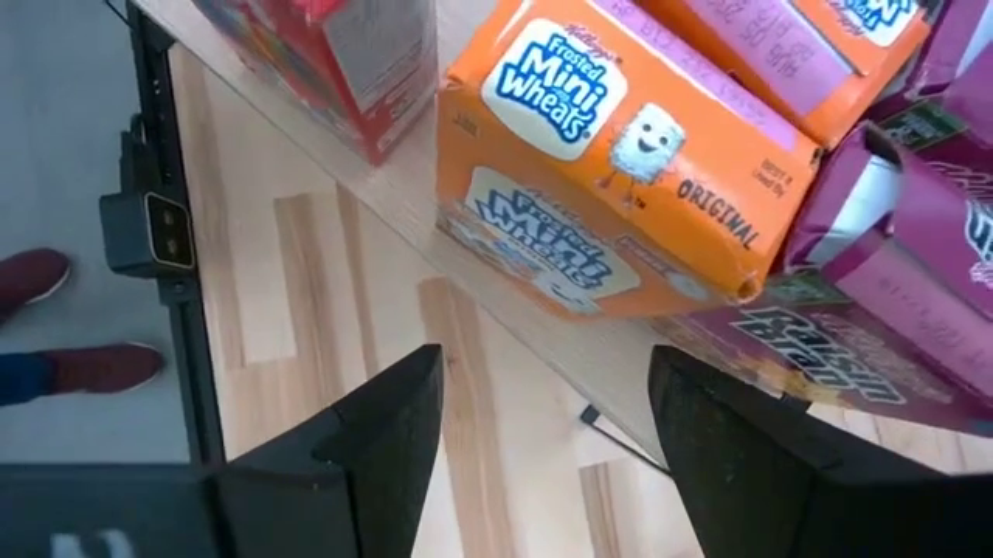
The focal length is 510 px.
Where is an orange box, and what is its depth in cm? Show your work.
Pixel: (621, 172)
Endpoints: (448, 66), (769, 270)
Apparent size = sqrt((769 - 448)^2 + (270 - 66)^2) = 380 px
Real size ≈ 7.1 cm
Distance = focal length * real size / apparent size = 510 * 7.1 / 380 = 9.5 cm
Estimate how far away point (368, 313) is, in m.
0.35
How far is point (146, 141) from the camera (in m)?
0.32
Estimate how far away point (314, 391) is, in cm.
33.8
